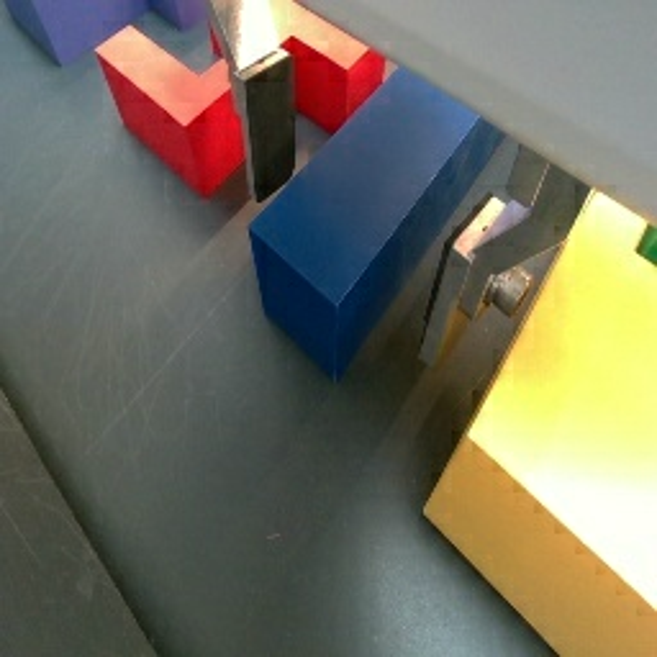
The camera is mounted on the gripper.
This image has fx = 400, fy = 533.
The photo places the spot at pixel [198, 578] at a depth of 12.1 cm.
The estimated depth of the spot at pixel [209, 504] from the camera is 12.9 cm.
Weighing the spot at pixel [209, 340] against the spot at pixel [127, 103] for camera distance, the nearer is the spot at pixel [209, 340].
The spot at pixel [596, 540] appears at a camera distance of 7.2 cm.
The camera is separated from the spot at pixel [381, 268] by 13.0 cm.
The depth of the spot at pixel [411, 365] is 14.8 cm.
